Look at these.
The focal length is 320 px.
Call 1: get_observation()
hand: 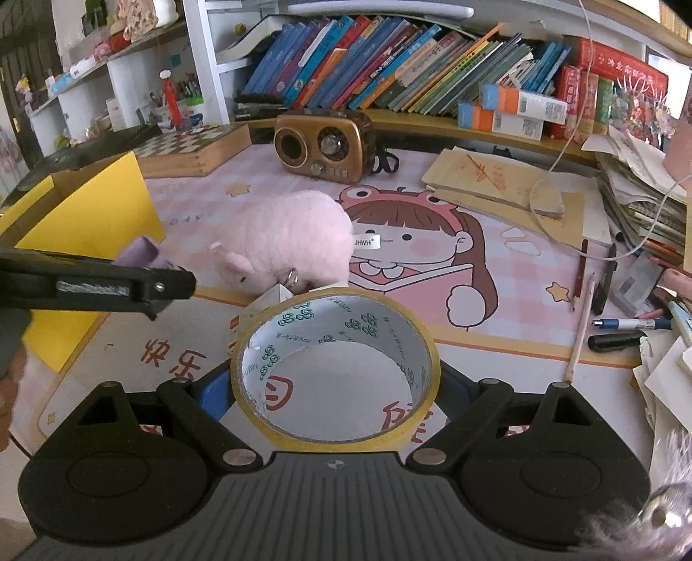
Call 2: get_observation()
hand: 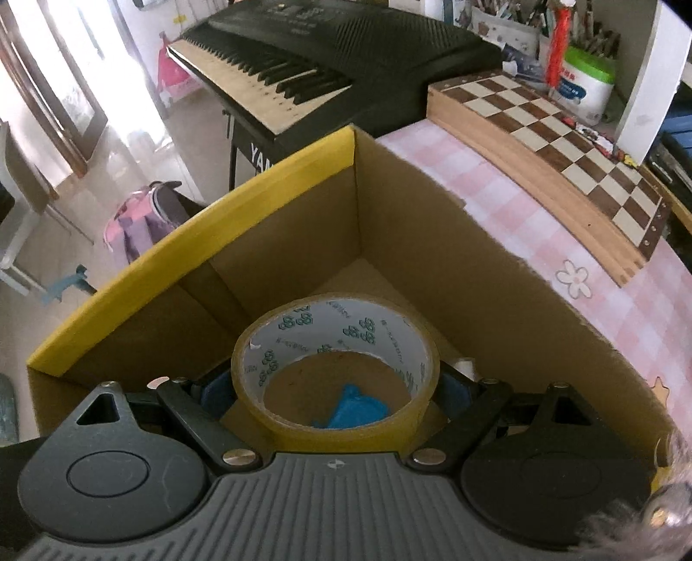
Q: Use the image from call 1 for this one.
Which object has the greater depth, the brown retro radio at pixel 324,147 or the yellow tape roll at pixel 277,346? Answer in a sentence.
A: Comparing the brown retro radio at pixel 324,147 with the yellow tape roll at pixel 277,346, the object at greater depth is the brown retro radio.
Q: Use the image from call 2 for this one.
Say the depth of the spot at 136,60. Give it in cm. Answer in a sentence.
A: The distance between the lens and the spot at 136,60 is 145.1 cm.
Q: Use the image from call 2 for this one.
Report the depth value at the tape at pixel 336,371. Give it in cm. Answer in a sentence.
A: The camera depth at the tape at pixel 336,371 is 20.3 cm.
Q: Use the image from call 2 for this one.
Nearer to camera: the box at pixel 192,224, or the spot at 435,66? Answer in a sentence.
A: Between the box at pixel 192,224 and the spot at 435,66, the one closer to the camera is the box at pixel 192,224.
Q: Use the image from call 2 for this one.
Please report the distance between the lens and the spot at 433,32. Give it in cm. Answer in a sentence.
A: Relative to the camera, the spot at 433,32 sits at a depth of 35.0 cm.
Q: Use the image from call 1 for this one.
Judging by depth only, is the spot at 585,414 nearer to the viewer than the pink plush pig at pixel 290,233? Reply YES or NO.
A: YES.
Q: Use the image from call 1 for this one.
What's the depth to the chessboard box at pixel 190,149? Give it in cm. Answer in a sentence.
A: The depth of the chessboard box at pixel 190,149 is 45.9 cm.
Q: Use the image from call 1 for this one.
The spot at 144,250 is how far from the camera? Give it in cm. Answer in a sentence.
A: As far as I can tell, the spot at 144,250 is 17.7 cm from the camera.
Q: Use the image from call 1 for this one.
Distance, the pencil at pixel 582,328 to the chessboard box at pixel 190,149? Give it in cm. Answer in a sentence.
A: The pencil at pixel 582,328 and the chessboard box at pixel 190,149 are 56.6 cm apart.
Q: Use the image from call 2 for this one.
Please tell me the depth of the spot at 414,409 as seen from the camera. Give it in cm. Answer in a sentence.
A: The spot at 414,409 sits 9.4 cm from the camera.
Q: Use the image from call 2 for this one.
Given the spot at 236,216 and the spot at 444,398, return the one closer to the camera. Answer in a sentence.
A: Of the spot at 236,216 and the spot at 444,398, nearest the camera position is the spot at 444,398.
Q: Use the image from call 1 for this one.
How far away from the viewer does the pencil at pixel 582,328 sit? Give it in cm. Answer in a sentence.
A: From the lens, the pencil at pixel 582,328 is about 20.1 cm away.
